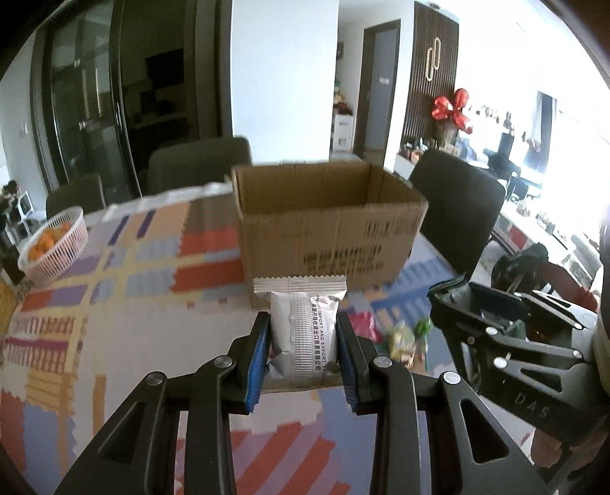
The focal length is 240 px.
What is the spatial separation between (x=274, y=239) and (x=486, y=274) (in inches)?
74.27

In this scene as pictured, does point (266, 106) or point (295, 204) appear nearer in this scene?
point (295, 204)

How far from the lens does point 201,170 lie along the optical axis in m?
0.681

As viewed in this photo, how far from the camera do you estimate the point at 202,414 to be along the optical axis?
0.166 ft

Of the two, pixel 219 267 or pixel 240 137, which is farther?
pixel 240 137

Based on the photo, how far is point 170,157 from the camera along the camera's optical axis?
0.641m

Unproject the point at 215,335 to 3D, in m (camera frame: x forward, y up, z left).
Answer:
(0.281, -0.100, 0.113)

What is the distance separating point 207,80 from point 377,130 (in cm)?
281.1

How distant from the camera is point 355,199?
1.312ft

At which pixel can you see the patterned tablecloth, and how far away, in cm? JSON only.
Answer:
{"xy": [114, 304], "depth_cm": 29.5}

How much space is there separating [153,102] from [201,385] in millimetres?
3743

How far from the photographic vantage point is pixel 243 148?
698mm

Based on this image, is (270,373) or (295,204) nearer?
(270,373)

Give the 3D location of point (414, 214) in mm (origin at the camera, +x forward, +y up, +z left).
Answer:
(260, 54, -137)

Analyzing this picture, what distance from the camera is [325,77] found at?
3.460ft

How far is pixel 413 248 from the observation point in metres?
0.431

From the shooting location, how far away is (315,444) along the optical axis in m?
0.186

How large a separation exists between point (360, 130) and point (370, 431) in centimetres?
371.5
